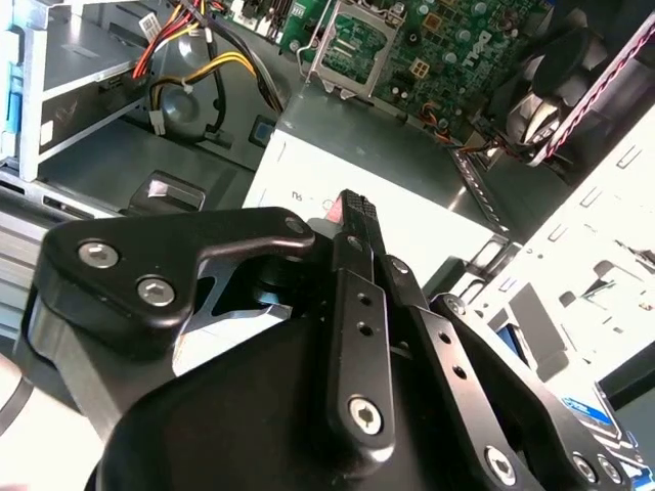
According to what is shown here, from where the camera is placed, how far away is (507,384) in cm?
9.6

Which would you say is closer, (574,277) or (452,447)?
(452,447)

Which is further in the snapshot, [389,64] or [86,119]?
[389,64]

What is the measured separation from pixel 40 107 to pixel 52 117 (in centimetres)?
2.2

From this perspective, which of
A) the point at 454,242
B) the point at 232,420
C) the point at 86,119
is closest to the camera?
the point at 232,420

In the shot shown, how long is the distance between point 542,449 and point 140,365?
81mm

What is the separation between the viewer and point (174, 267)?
7.9 centimetres

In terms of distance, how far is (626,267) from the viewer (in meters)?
0.406

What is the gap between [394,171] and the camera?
0.731ft

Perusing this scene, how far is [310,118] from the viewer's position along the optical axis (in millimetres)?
230

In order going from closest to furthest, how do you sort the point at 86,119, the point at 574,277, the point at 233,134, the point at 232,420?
the point at 232,420, the point at 86,119, the point at 233,134, the point at 574,277

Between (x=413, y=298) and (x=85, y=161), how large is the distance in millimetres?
258

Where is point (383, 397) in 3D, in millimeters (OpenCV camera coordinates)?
(10, 26, 68)

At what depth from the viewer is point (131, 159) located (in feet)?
0.989

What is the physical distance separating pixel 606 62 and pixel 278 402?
0.692ft

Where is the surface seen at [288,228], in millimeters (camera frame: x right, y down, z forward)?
(-11, -4, 112)

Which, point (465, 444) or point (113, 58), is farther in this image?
point (113, 58)

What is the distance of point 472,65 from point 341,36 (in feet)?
0.328

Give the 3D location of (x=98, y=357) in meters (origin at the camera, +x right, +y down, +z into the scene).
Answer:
(-0.039, 0.020, 0.069)

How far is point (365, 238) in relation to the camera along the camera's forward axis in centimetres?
13.4

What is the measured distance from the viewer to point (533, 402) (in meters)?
0.090

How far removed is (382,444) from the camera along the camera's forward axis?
6.1cm

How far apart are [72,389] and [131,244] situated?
0.028 m
